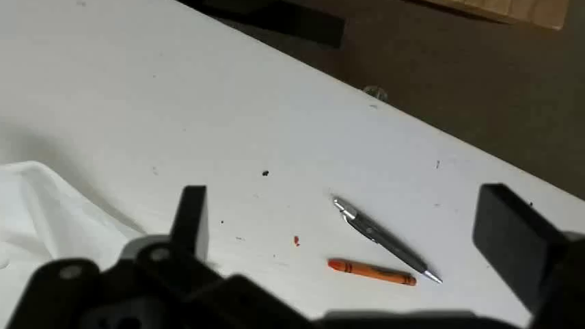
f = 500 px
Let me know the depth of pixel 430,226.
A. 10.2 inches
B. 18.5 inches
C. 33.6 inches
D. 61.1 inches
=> B. 18.5 inches
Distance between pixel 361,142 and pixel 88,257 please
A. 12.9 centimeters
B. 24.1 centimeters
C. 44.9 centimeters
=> B. 24.1 centimeters
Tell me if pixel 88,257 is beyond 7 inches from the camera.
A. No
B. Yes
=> B. Yes
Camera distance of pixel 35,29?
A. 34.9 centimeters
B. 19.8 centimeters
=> A. 34.9 centimeters
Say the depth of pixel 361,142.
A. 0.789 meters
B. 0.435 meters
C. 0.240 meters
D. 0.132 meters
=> B. 0.435 meters
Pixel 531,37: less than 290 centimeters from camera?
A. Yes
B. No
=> A. Yes
